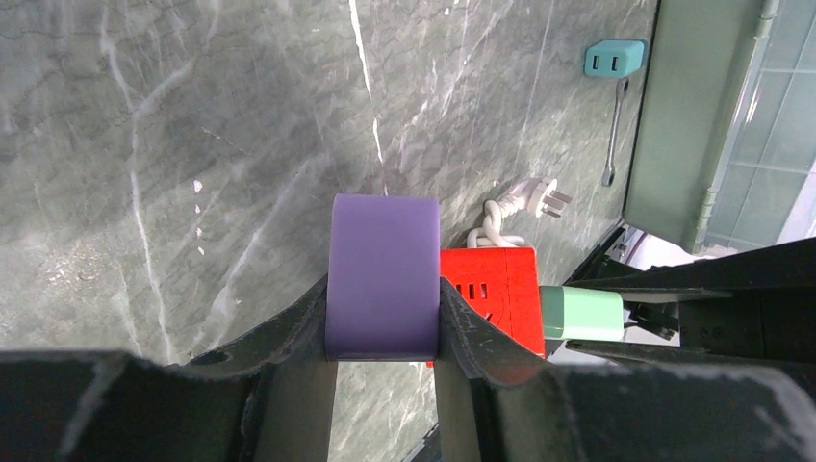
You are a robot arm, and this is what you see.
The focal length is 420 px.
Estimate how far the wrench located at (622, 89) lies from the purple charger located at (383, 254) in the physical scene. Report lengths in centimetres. 47 centimetres.
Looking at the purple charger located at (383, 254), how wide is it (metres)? 0.03 metres.
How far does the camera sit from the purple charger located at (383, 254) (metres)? 0.12 metres.
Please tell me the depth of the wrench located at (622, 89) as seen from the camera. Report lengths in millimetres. 476 millimetres.
